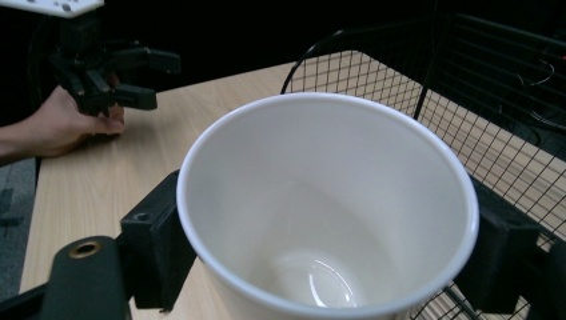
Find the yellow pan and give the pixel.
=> This photo doesn't show any yellow pan.
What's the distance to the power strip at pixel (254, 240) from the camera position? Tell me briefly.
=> I don't see a power strip.
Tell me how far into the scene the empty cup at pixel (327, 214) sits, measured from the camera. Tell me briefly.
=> Looks like 116 mm.
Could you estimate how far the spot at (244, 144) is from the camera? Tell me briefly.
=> 87 mm.
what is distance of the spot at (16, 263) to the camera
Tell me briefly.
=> Looks like 1009 mm.
